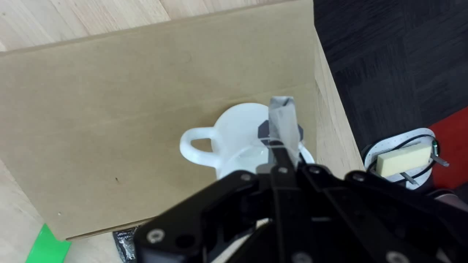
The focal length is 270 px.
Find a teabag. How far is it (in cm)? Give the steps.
Pixel: (283, 118)
Endpoints: (269, 132), (299, 131)
Apparent size = √((299 - 269)² + (132 - 131)²) = 30 px
Real size ≈ 1.7 cm
Distance = focal length × real size / apparent size = 270 × 1.7 / 30 = 15.3 cm
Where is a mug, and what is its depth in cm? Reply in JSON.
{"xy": [241, 118], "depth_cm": 23.6}
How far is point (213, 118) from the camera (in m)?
0.277
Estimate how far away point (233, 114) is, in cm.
24.9
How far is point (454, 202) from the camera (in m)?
1.693
